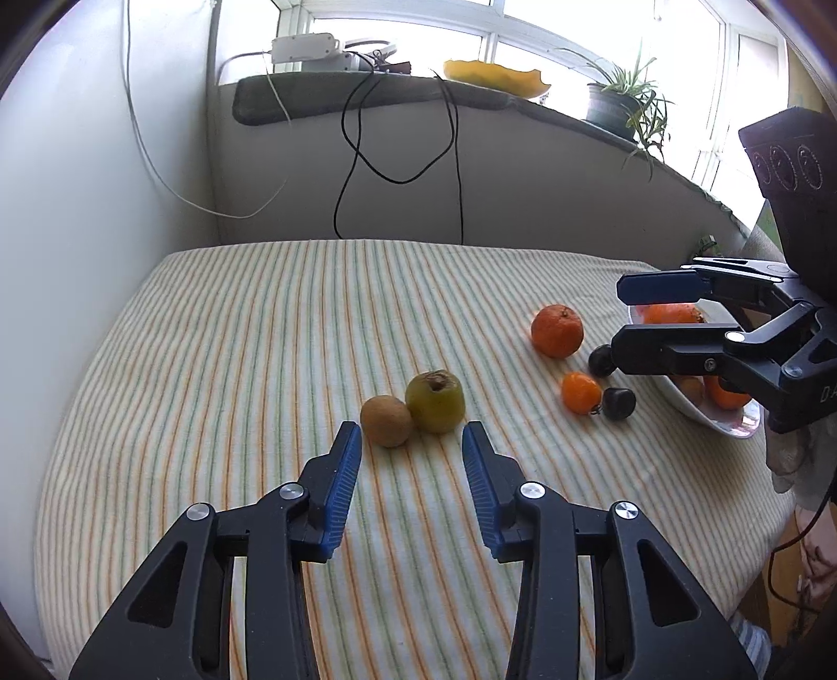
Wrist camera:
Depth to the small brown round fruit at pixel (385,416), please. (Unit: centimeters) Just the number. 15.3
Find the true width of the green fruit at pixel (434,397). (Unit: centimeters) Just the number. 2.9
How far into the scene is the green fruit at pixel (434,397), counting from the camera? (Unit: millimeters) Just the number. 157
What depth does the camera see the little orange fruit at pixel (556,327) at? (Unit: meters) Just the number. 0.208
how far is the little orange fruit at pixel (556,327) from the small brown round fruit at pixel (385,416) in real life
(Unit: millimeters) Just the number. 135
